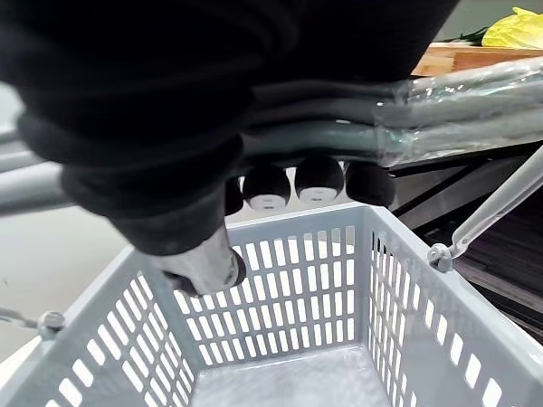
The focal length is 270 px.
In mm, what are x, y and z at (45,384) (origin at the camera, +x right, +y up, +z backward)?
(-110, -88, -126)

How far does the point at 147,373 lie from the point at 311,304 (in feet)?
0.555

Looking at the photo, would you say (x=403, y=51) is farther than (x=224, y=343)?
No

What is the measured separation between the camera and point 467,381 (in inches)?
5.04

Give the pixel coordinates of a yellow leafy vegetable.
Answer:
(535, 26)

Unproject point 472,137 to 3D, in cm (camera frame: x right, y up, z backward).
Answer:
(6.1, 2.0, -8.5)

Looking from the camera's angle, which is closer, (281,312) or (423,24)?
(423,24)

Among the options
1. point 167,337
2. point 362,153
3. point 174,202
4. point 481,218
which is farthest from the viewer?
point 167,337

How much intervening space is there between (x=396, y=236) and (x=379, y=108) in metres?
0.153

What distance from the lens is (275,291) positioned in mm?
292

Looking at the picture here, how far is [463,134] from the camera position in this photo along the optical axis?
8.5 centimetres

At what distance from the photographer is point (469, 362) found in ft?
0.413

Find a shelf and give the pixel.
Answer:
(470,58)

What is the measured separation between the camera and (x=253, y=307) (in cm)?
29.7

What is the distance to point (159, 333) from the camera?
253 millimetres

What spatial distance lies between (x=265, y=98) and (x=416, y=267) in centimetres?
15.4

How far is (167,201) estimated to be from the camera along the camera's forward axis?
0.057 m

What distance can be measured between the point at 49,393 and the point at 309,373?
247mm

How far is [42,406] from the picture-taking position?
120mm
